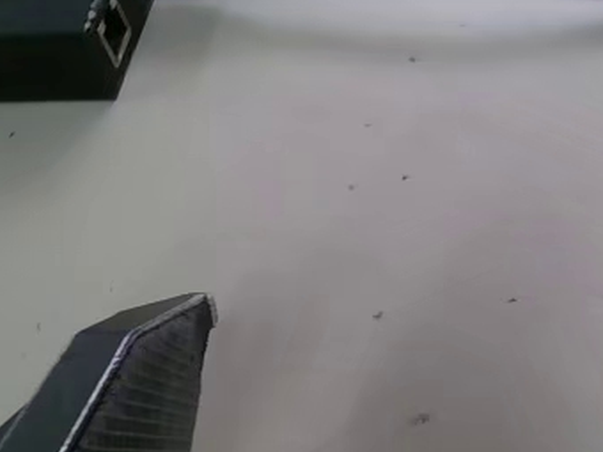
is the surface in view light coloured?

yes, it's a pale whitish colour.

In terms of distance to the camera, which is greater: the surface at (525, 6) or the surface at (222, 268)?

The surface at (525, 6).

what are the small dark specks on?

they're on the pale, whitish surface.

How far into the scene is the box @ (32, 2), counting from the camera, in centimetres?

15.6 centimetres.

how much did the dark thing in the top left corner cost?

can't tell from a photo

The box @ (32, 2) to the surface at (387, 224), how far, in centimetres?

8.9 centimetres.

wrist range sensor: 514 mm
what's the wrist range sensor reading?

514 mm

